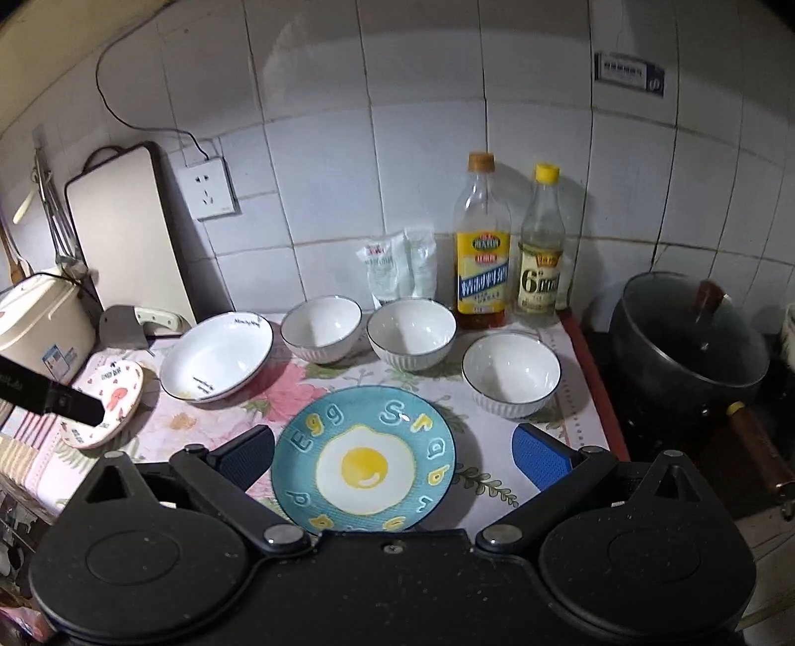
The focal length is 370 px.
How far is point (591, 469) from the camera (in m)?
0.078
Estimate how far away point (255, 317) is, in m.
0.597
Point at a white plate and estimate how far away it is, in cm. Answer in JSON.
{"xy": [215, 356], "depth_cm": 57.2}
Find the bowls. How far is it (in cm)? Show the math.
Position in the image: (320, 327)
Edge pixels: (286, 345), (362, 314)
Size in pixels = √((362 − 286)² + (345 − 314)²) = 82 px
Real size ≈ 12.0 cm
Depth = focal length × real size ÷ size in pixels = 370 × 12.0 ÷ 82 = 54.1 cm
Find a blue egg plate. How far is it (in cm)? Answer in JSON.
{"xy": [365, 456], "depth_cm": 40.5}
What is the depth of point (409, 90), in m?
0.397
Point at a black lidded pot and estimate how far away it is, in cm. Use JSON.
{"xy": [687, 338], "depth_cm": 38.4}
